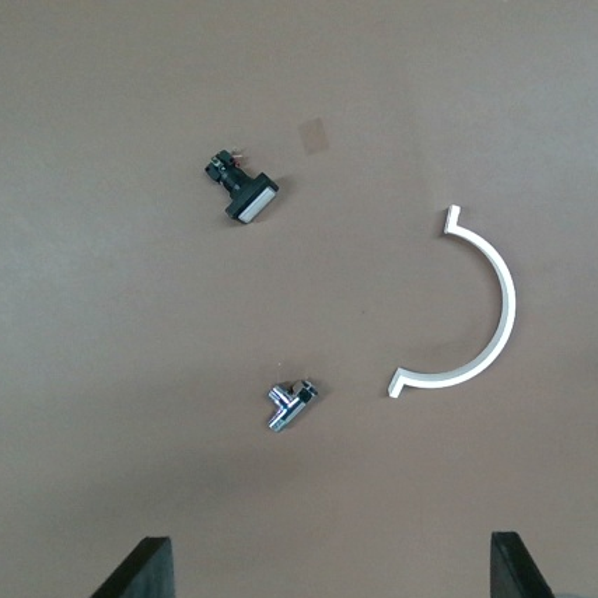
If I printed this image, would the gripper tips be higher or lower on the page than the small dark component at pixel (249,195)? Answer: Lower.
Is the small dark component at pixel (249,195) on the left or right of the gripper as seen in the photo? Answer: Left.
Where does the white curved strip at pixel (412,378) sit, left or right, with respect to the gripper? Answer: Right.
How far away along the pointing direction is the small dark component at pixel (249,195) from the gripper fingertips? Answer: 348mm.
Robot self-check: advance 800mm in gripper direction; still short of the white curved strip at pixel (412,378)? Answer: No.
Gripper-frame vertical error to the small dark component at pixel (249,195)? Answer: Up: 167mm.
